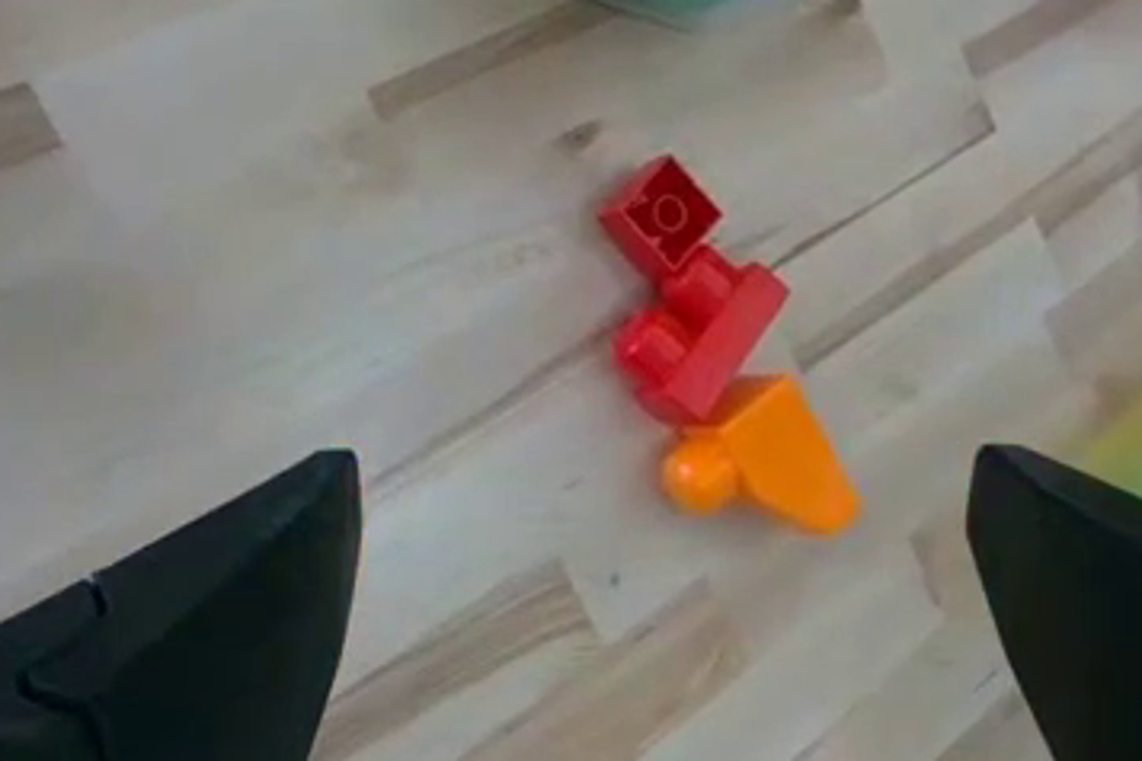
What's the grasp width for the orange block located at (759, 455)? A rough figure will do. 6 centimeters
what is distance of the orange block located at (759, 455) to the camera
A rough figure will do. 38 centimeters
